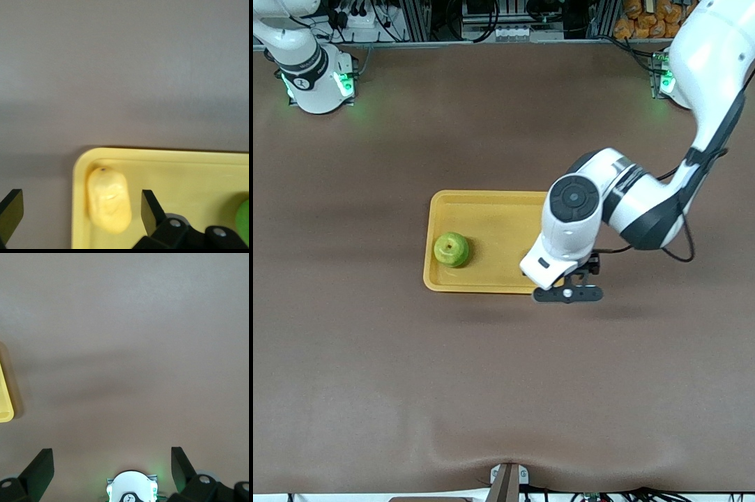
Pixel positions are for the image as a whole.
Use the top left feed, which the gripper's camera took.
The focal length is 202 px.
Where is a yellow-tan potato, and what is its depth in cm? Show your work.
Location: (108, 201)
Edges: (106, 167), (111, 233)
Apparent size = sqrt((111 - 106)^2 + (233 - 167)^2) = 66 px
True size ≈ 7.9 cm
Distance = focal length * true size / apparent size = 202 * 7.9 / 66 = 24.2 cm
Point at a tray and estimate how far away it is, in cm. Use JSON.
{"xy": [177, 171], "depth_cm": 26.0}
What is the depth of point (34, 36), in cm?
24.1
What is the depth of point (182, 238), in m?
0.094
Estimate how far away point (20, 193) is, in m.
0.147
